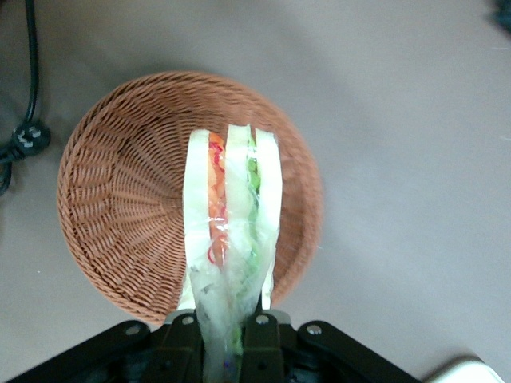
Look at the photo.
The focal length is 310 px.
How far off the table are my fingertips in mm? 230 mm
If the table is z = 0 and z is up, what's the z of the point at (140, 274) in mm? 23 mm
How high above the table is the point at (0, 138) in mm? 0 mm
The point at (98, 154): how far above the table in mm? 29 mm
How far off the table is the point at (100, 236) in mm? 29 mm
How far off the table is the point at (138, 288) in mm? 36 mm
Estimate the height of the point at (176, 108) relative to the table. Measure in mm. 17 mm
